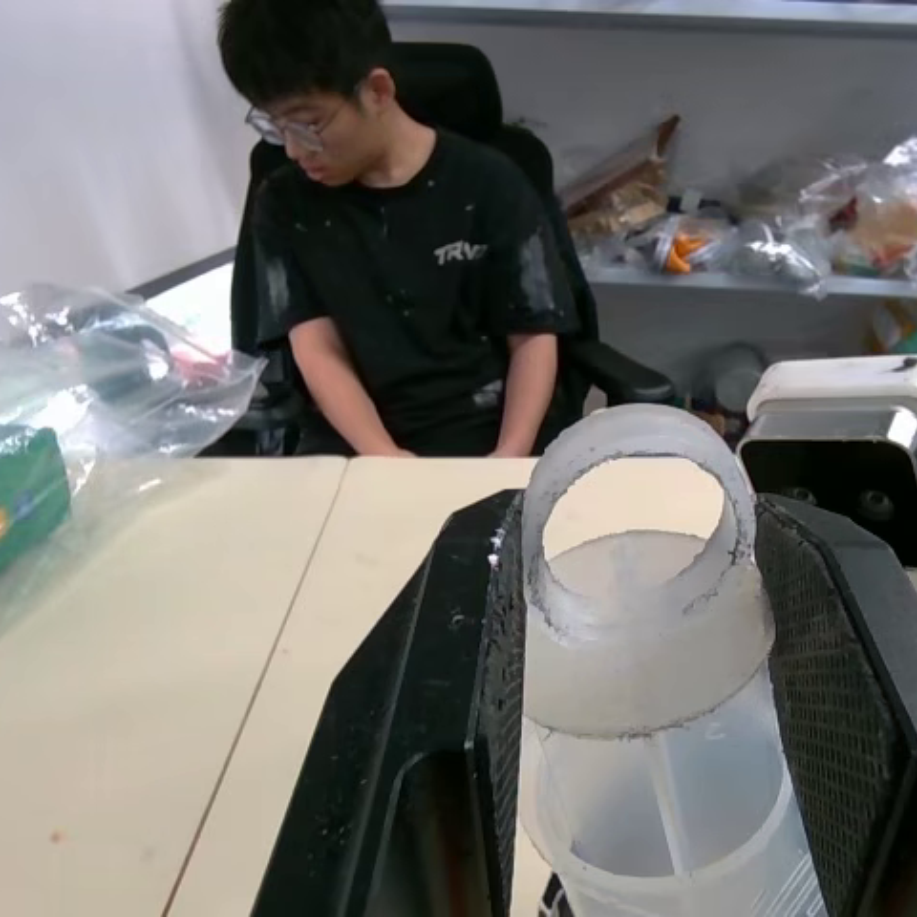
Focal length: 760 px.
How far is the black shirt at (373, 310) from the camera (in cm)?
107.3
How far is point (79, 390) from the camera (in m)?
0.508
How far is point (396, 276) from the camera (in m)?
1.017
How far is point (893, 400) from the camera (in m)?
0.160
